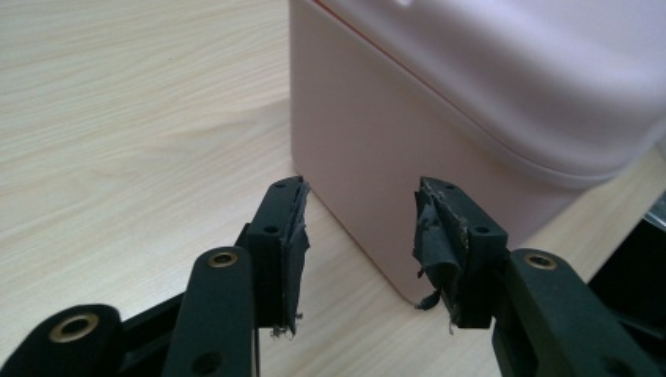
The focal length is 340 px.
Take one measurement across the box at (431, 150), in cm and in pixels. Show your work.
Physical size ~ 17.4 cm
Endpoints: (292, 150), (644, 150)
Apparent size = 644 - 292 = 352 px
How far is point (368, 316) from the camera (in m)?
0.189
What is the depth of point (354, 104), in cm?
15.0
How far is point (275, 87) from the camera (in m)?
0.305
